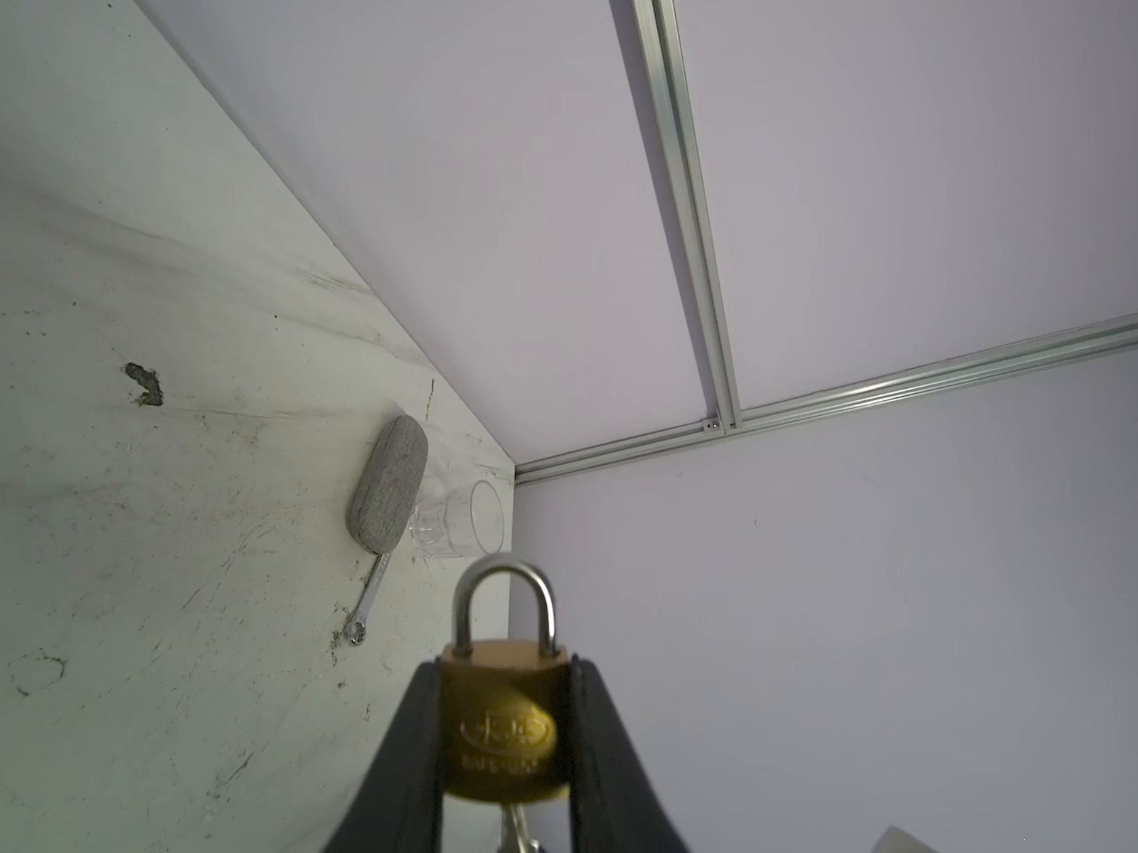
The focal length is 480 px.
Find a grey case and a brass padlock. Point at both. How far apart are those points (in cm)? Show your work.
Grey case: pixel (390, 484), depth ≈ 50.6 cm
Brass padlock: pixel (503, 679), depth ≈ 8.0 cm
Offset across the image ≈ 12.6 cm
Depth offset = 50.6 − 8.0 = 42.6 cm
Distance = √(offset across the image² + depth offset²) = √(12.6² + 42.6²) = 44.4 cm
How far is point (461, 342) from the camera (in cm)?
70.3
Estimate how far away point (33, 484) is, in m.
0.271
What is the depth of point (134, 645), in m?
0.297
